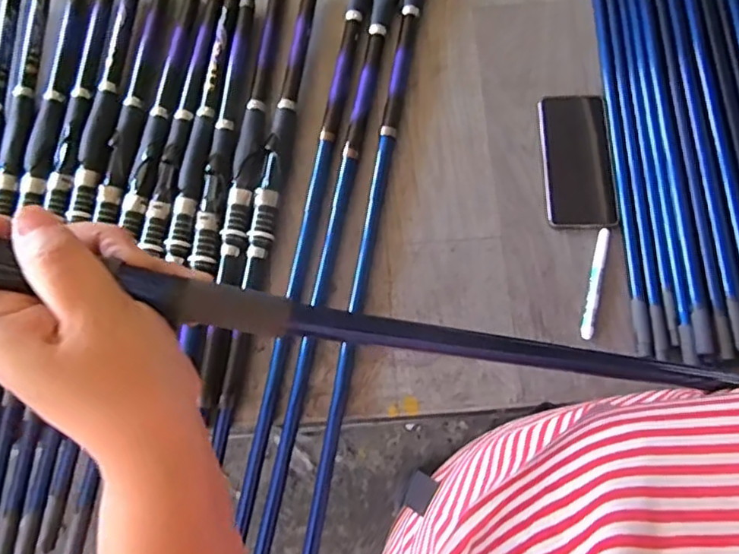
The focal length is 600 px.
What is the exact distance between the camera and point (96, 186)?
26.33 inches

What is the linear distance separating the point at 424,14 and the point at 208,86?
27.3cm

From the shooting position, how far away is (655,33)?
2.234 feet

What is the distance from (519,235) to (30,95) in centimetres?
58.6

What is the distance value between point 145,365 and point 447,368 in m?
0.404

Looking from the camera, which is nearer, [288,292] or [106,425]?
[106,425]

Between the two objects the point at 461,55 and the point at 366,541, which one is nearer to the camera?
the point at 461,55

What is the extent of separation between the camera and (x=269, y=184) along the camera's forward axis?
652 millimetres

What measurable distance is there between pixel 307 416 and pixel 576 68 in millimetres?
495

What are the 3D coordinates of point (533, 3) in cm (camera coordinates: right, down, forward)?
(20.3, -33.8, 71.6)

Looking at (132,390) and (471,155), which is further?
(471,155)

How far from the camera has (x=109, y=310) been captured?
0.229 metres

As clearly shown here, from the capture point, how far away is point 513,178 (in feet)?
2.151

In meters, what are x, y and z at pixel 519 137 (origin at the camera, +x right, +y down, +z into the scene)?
(0.171, -0.158, 0.667)

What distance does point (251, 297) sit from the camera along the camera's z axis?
0.260 metres

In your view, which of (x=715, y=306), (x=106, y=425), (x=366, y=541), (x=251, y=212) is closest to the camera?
(x=106, y=425)

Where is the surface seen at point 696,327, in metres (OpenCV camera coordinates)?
(0.314, 0.049, 0.561)

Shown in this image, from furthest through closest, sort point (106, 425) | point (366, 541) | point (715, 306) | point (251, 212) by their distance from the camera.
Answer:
point (366, 541) → point (251, 212) → point (715, 306) → point (106, 425)

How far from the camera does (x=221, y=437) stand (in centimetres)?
58.9

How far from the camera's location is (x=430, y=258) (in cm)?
63.5

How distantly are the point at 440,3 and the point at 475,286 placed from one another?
36.3 centimetres

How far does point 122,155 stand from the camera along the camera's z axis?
0.677 meters

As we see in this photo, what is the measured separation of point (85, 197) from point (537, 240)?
488 millimetres
